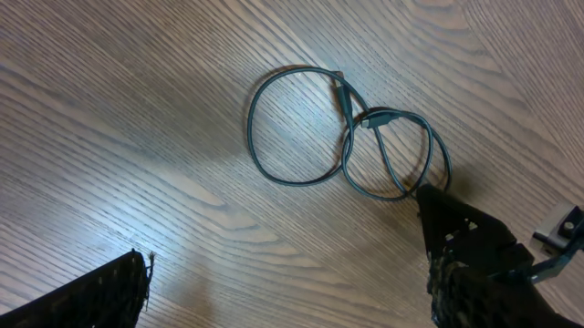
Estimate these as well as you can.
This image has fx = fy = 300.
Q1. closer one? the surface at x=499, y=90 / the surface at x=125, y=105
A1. The surface at x=125, y=105.

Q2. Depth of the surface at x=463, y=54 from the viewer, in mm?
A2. 294 millimeters.

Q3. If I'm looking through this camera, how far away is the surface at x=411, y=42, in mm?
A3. 280 millimeters.

